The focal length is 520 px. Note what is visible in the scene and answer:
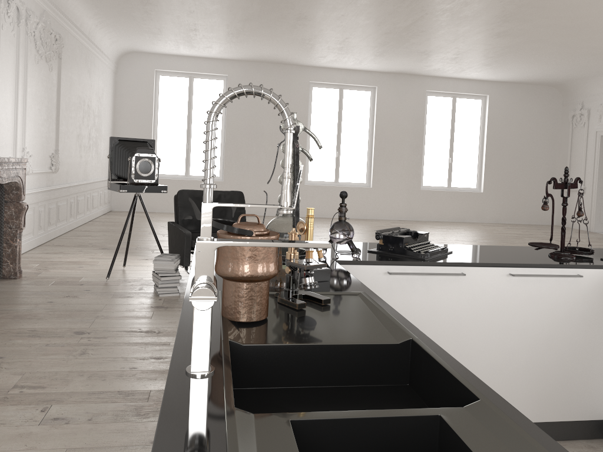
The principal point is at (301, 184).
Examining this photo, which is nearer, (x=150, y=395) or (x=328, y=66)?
(x=150, y=395)

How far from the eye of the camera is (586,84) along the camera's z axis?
43.5 feet

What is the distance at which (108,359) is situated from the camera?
3.35 metres

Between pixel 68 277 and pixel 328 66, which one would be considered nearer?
pixel 68 277

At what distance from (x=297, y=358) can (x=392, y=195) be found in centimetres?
1265

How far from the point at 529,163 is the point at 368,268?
1334 centimetres

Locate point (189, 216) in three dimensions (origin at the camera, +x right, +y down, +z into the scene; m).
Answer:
(-1.27, 0.37, 5.90)

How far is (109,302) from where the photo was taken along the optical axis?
4.66 metres

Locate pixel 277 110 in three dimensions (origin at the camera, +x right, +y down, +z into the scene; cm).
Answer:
(-61, -186, 1307)

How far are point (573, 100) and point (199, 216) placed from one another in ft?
39.2

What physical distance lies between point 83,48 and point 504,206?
11082 mm

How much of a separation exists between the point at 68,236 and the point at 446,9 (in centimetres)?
690

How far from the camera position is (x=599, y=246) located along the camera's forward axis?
10.3m

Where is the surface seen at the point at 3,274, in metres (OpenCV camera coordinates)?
(-3.04, 0.92, 5.31)

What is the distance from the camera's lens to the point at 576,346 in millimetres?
2578

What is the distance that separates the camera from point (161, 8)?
871 cm

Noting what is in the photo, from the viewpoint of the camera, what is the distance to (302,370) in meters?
1.25

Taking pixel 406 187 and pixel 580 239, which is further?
pixel 406 187

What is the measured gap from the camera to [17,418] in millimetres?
2554

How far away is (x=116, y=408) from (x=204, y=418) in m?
2.16

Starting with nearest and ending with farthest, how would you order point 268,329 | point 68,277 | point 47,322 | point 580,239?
point 268,329
point 47,322
point 68,277
point 580,239

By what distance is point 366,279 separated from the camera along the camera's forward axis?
2.38 metres

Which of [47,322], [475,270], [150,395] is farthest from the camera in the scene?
[47,322]
